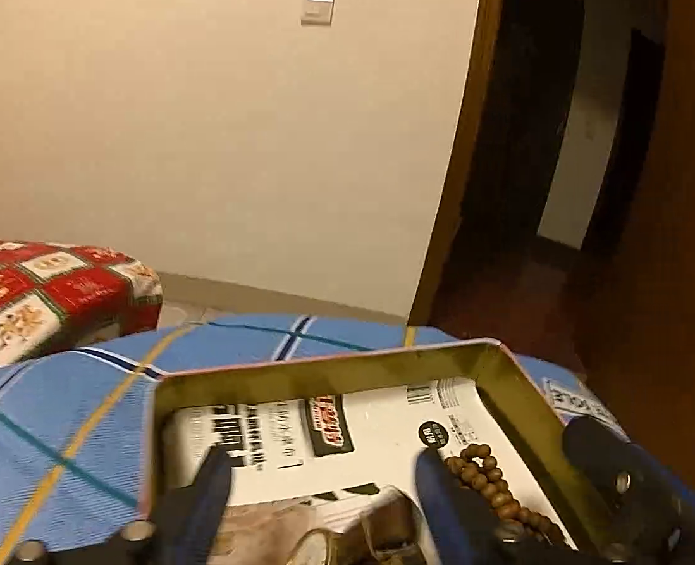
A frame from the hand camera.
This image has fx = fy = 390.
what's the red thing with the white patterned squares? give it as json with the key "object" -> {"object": "patterned cloth cover"}
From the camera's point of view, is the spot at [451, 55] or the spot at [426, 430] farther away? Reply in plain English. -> The spot at [451, 55] is further.
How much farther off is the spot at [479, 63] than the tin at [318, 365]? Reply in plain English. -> By about 75.1 cm.
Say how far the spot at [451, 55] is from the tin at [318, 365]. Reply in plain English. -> Around 107.8 cm, point to point.
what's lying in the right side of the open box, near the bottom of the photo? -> it's a string of round brown beads.
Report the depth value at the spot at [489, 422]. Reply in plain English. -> 21.9 cm from the camera.
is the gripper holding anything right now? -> no, it doesn't look like it's holding anything.
